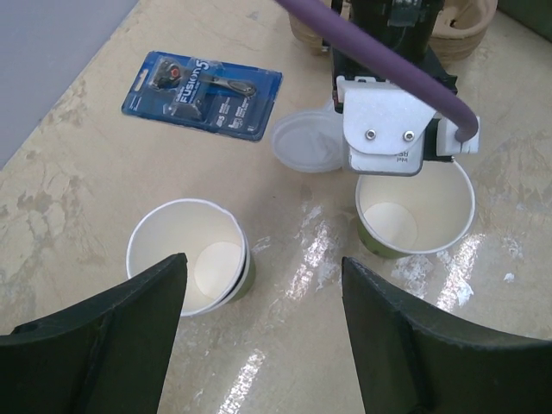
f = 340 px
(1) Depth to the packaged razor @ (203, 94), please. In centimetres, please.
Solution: It's roughly 41.0 centimetres from the lens.
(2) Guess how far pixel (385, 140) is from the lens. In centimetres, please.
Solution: About 17.5 centimetres from the camera.
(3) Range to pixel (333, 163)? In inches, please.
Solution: I'd estimate 14.6 inches.
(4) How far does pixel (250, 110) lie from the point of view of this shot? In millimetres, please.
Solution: It's about 418 millimetres away.
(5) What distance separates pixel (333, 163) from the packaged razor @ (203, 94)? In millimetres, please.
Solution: I'd say 182 millimetres.
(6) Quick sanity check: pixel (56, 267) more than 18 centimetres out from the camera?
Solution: yes
